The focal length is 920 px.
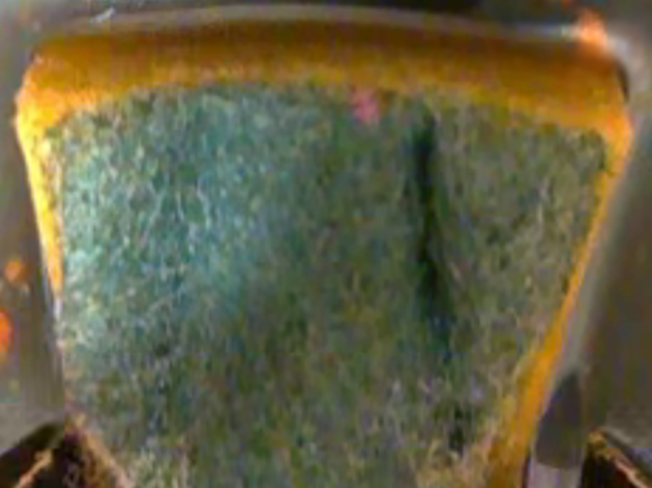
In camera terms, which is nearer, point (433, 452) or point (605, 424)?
point (433, 452)

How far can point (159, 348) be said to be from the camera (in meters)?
0.083

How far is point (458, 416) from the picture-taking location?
0.277 ft

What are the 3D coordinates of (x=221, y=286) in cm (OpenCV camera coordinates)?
(-0.9, 0.3, 8.1)

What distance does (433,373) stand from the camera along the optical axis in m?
0.083

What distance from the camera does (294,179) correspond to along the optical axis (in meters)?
0.078

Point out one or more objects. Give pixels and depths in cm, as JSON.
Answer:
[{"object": "green-and-yellow scouring sponge", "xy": [323, 227], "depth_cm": 7.9}]

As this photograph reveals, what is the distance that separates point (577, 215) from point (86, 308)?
0.044 m

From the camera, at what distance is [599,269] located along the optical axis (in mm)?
100

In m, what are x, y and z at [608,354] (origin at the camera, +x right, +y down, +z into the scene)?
(0.031, 0.012, 0.104)

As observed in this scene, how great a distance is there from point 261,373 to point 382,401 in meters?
0.011

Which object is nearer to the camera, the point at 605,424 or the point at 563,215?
the point at 563,215

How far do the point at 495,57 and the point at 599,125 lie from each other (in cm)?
1.1

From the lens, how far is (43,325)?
0.104 m

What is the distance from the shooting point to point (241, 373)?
0.273 ft

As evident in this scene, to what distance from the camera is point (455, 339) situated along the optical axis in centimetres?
8.3
